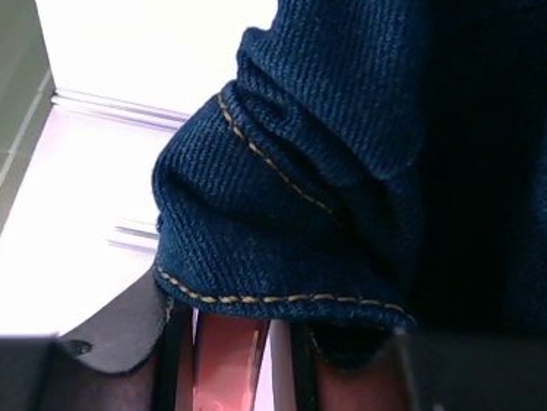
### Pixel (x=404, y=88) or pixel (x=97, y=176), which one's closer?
Pixel (x=404, y=88).

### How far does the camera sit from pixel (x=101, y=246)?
39.0 inches.

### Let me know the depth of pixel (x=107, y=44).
38.6 inches.

